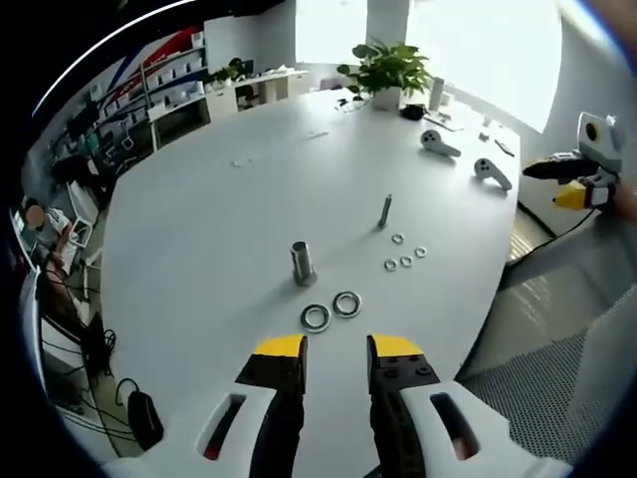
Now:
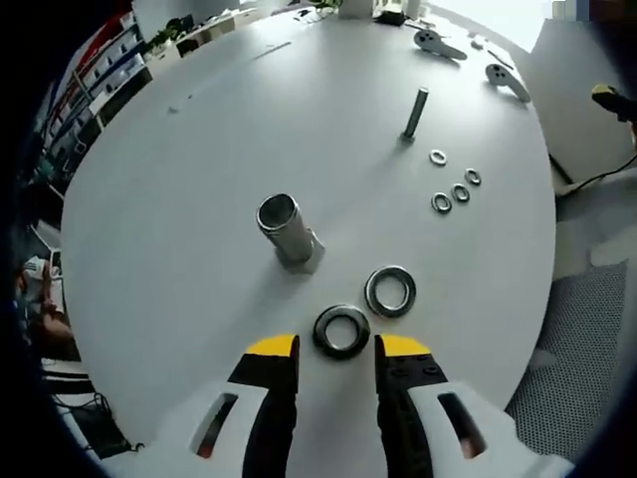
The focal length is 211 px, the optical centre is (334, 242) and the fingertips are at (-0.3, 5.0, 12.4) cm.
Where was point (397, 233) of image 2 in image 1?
[358, 276]
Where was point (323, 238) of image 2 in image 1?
[317, 271]
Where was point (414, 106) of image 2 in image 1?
[384, 207]
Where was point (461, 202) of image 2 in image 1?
[405, 267]
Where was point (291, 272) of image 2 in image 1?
[297, 284]
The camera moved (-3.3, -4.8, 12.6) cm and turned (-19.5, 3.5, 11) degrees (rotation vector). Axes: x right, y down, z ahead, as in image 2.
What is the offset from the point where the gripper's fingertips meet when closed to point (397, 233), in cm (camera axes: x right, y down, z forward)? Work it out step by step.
Match in image 1: (358, 276)
Lens distortion: small
With the camera's turn undone = (358, 276) rotated by (19.5, -3.5, -11) degrees = (344, 200)
Parallax in x = 344 − 397 = -53 px
Pixels from centre = 344 − 334 = 10 px
Depth = (focal length × move right − pixels from centre × move ahead) ÷ parallax = (211 × (-3.3) − 10 × 12.6) ÷ (-53) = (-696.3 − 126) ÷ (-53) = -822.3 ÷ (-53) = 15.5 cm
Right of the camera ≈ 4.8 cm
Down from the camera ≈ -0.7 cm
From the fingertips = (right, down, depth) − fingertips = (4.8, -0.7, 15.5) − (-0.3, 5.0, 12.4) = (5.1, -5.7, 3.1) cm
If I closed now, would that point be between the fingertips? no
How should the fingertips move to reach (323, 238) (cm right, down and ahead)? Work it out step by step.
Match in image 1: (317, 271)
Lens distortion: small
With the camera's turn undone = (317, 271) rotated by (19.5, -3.5, -11) degrees = (303, 203)
Parallax in y = 203 − 238 = -35 px
Pixels from centre = 203 − 242 = -39 px
Depth = (focal length × move down − pixels from centre × move ahead) ÷ parallax = (211 × (-4.8) − (-39) × 12.6) ÷ (-35) = (-1012.8 − (-491.4)) ÷ (-35) = -521.4 ÷ (-35) = 14.9 cm
Right of the camera = (x − centre x) × depth ÷ focal length = (323 − 334) × 14.9 ÷ 211 = -0.8 cm
Down from the camera = (y − centre y) × depth ÷ focal length = (238 − 242) × 14.9 ÷ 211 = -0.3 cm
From the fingertips = (right, down, depth) − fingertips = (-0.8, -0.3, 14.9) − (-0.3, 5.0, 12.4) = (-0.5, -5.3, 2.5) cm
If I closed now, would that point be between the fingertips? no
